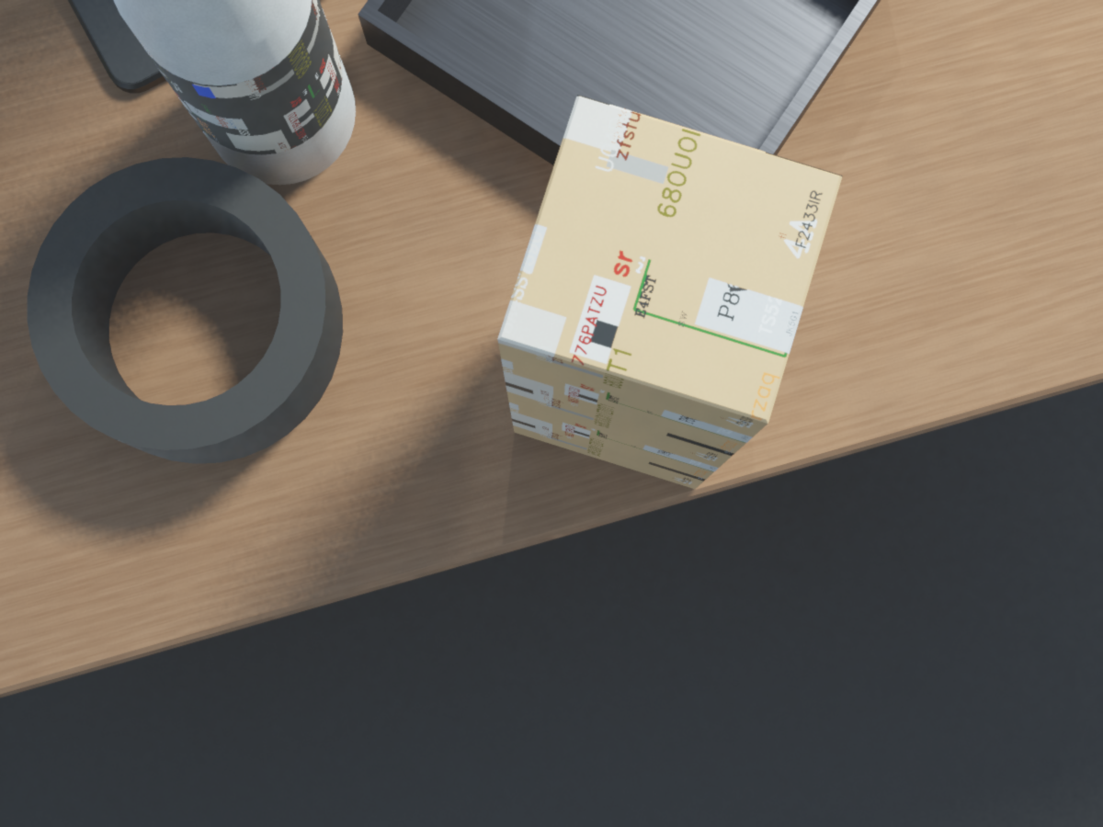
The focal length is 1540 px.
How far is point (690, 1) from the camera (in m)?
0.62
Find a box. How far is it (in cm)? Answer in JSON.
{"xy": [660, 293], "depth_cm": 40.2}
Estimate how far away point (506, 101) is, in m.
0.58
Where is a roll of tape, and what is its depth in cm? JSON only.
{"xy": [112, 249], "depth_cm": 57.9}
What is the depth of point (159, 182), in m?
0.56
